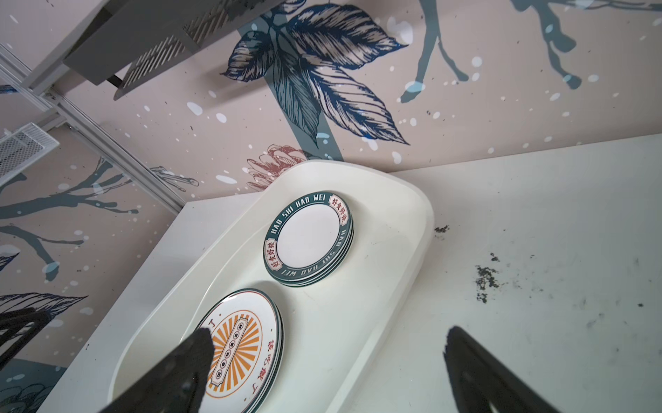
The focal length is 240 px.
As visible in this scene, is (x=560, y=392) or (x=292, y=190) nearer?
(x=560, y=392)

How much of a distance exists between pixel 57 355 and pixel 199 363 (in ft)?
2.685

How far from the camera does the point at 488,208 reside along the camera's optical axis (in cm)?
36.4

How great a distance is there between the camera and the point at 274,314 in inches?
14.60

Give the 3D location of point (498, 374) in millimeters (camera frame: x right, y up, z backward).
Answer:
(49, -46, -70)

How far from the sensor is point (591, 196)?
1.044ft

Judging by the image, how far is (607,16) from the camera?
10.82 inches

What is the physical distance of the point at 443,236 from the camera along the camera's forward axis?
36.4 centimetres

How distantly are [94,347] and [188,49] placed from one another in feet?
2.153

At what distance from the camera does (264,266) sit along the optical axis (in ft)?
1.416

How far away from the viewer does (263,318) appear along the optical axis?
38.6 cm

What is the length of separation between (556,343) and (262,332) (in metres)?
0.368

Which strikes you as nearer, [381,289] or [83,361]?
[381,289]

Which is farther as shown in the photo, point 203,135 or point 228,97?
point 203,135

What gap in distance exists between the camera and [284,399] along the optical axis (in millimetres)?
313

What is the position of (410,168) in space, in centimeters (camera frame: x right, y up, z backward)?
(16.4, 7.5, -49.1)

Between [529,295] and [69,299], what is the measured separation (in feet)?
3.090

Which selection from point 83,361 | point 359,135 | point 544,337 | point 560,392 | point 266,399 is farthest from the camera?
point 83,361

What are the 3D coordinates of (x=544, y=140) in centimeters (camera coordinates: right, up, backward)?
(35.3, 10.3, -39.1)

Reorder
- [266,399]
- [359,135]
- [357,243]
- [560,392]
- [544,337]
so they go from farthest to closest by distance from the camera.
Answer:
[359,135] > [357,243] > [266,399] > [544,337] > [560,392]

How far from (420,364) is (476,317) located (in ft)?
0.281

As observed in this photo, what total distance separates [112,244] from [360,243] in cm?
71.8

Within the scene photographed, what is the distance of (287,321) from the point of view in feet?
1.243
